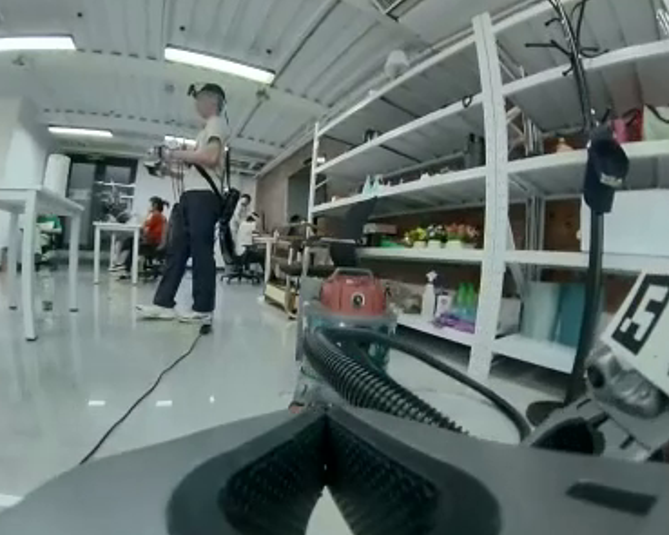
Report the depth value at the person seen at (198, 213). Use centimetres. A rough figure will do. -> Approximately 172 cm
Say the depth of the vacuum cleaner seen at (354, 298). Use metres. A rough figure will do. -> Approximately 0.83 m
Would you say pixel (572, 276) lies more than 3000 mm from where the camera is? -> No
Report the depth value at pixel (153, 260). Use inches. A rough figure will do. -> Approximately 148 in
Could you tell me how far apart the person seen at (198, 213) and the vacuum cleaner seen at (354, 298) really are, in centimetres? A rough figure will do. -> Approximately 141 cm
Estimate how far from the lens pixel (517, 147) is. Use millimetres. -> Approximately 1676 mm
